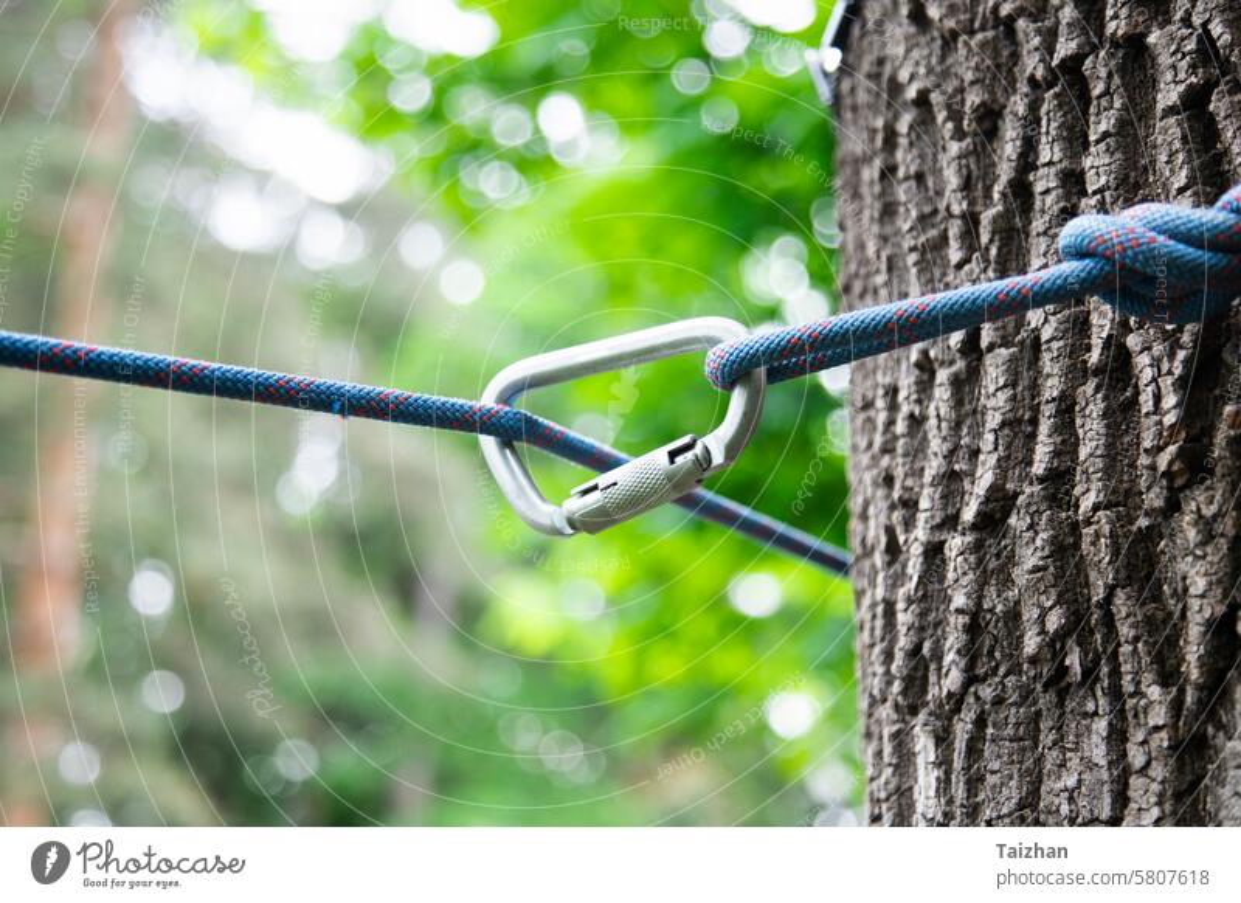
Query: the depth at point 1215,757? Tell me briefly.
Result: Somewhere near 19.0 inches.
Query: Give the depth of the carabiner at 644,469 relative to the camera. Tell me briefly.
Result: It's 20.7 inches away.
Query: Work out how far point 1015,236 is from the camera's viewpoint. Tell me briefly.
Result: It's roughly 22.7 inches from the lens.
